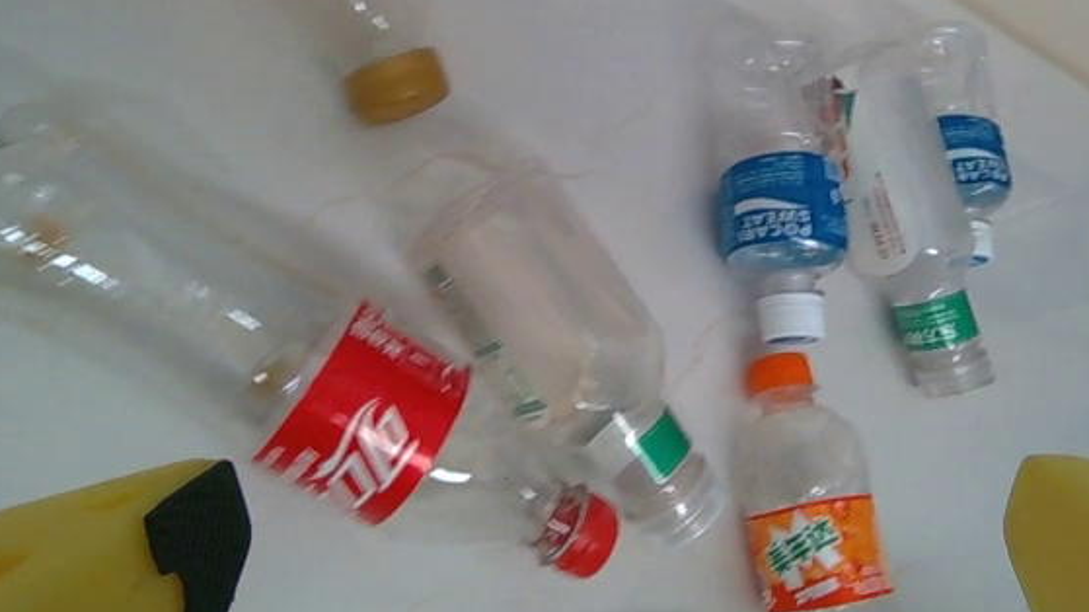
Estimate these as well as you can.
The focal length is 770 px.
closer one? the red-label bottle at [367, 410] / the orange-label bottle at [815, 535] red-label bottle
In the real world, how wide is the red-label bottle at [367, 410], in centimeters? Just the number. 4.6
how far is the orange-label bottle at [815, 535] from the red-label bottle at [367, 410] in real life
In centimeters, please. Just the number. 20.1
